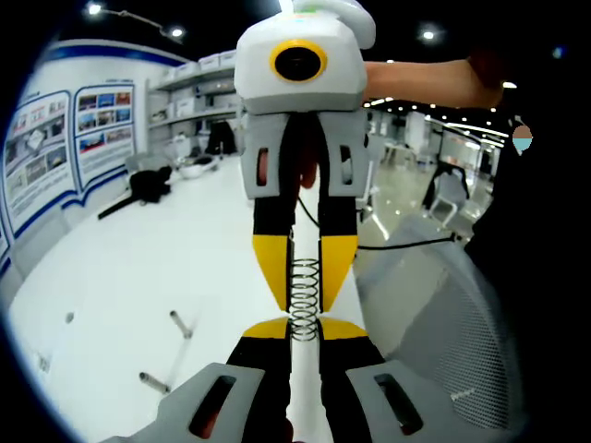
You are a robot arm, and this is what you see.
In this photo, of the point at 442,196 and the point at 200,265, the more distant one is the point at 442,196.
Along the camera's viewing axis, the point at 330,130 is 11 centimeters out.
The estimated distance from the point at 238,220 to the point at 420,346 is 53 centimeters.
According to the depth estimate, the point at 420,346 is 19 centimeters from the camera.
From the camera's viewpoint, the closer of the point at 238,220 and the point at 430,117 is the point at 238,220.
